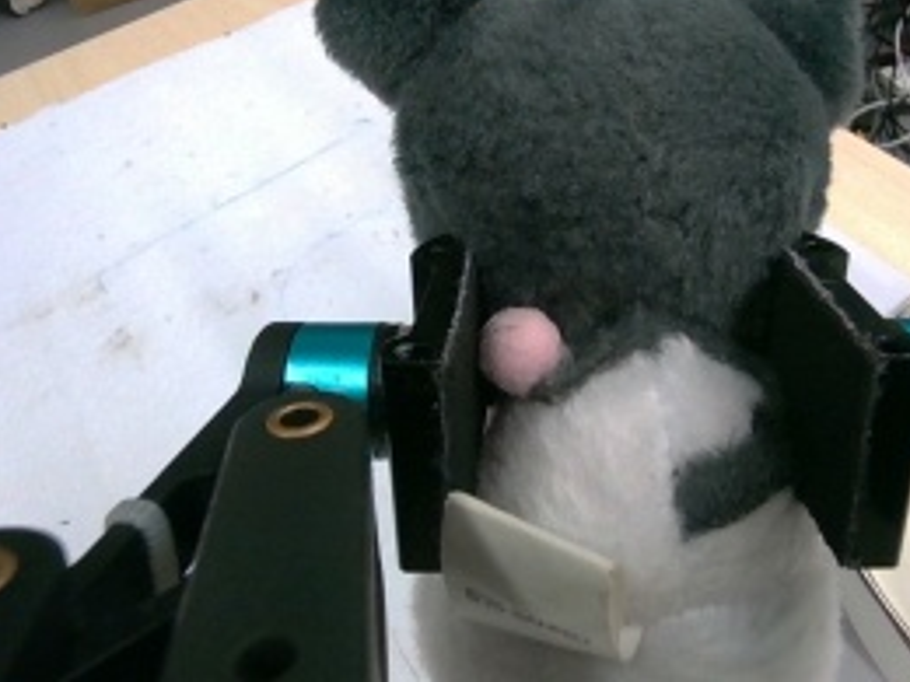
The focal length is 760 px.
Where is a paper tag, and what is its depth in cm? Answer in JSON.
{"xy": [530, 585], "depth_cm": 7.0}
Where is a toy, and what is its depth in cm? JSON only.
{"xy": [617, 99], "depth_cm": 7.5}
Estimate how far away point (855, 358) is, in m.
0.071
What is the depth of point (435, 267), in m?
0.082
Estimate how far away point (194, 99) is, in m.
0.408
